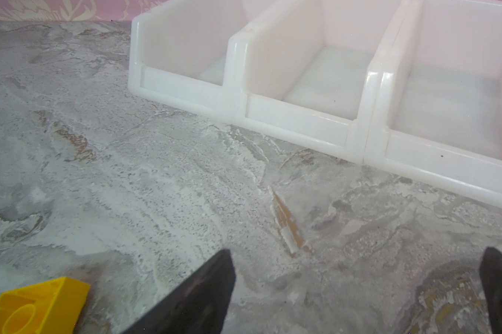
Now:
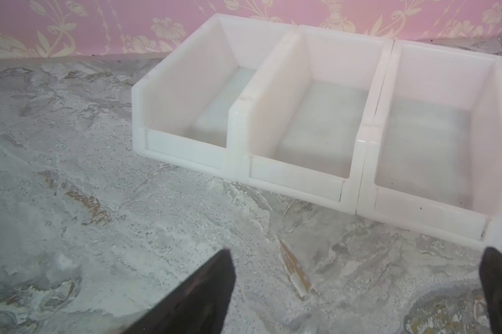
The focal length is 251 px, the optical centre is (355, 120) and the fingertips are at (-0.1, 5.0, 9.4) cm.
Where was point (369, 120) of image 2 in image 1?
[384, 54]
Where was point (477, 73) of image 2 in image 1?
out of view
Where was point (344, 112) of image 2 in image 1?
[355, 74]
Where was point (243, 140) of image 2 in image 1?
[241, 74]
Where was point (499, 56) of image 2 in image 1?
out of view
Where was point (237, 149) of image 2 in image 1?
[234, 84]
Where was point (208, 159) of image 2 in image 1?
[203, 99]
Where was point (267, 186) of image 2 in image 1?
[264, 127]
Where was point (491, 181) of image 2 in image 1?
out of view
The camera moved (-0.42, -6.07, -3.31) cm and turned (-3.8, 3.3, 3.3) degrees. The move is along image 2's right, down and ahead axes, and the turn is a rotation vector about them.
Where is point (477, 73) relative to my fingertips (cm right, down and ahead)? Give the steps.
Match in image 1: out of view, so can't triangulate
Depth by eye ≈ 28.9 cm
Right of the camera ≈ 14.0 cm
Down from the camera ≈ -5.1 cm
From the fingertips = (right, down, depth) − fingertips = (14.0, -5.1, 28.9) − (-0.1, 5.0, 9.4) = (14.1, -10.1, 19.5) cm
Between the fingers? no
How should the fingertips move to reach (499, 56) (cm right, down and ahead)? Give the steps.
Match in image 1: out of view, so can't triangulate
Depth by eye ≈ 27.4 cm
Right of the camera ≈ 15.7 cm
Down from the camera ≈ -6.5 cm
From the fingertips = (right, down, depth) − fingertips = (15.7, -6.5, 27.4) − (-0.1, 5.0, 9.4) = (15.8, -11.5, 18.0) cm
Between the fingers? no
